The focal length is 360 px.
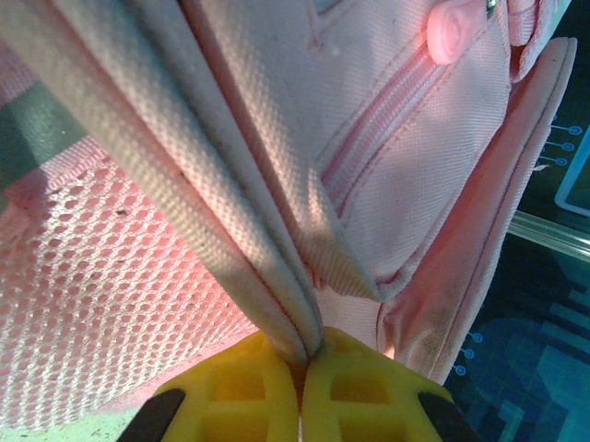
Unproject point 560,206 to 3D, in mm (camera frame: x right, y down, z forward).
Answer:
(531, -28, 711)

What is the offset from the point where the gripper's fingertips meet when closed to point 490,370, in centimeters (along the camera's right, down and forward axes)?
(36.8, 24.9, 57.6)

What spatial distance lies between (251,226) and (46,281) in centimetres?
4.1

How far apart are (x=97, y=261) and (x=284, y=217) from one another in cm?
3.9

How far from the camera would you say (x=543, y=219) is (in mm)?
761

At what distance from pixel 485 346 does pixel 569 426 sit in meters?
0.164

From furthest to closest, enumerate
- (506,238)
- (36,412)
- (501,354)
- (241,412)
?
1. (506,238)
2. (501,354)
3. (36,412)
4. (241,412)

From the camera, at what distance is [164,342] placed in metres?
0.089

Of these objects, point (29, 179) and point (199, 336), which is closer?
point (29, 179)

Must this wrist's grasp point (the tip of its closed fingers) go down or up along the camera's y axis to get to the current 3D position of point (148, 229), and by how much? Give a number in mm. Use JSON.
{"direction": "up", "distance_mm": 32}

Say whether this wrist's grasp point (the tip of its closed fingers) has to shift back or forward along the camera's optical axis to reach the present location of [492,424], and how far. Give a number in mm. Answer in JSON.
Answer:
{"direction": "forward", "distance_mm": 532}

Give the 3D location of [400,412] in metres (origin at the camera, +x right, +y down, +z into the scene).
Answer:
(0.017, 0.031, 0.057)

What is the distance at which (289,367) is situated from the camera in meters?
0.072

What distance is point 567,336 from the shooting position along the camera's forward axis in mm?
663

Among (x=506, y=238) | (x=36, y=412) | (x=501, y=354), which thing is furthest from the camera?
(x=506, y=238)

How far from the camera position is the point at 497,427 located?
0.620 meters

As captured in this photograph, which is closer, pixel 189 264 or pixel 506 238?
pixel 189 264

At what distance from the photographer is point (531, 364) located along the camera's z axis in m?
0.657

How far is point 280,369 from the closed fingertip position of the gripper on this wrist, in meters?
0.024

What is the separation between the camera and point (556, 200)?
0.704 metres

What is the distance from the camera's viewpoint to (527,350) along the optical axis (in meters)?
0.670

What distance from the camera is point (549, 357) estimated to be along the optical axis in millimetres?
654

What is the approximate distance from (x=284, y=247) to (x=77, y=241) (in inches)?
1.57

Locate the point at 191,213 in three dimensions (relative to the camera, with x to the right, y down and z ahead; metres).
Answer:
(-0.018, -0.001, 0.062)

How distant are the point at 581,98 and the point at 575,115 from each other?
3.2 centimetres

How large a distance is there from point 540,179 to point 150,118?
2.654ft
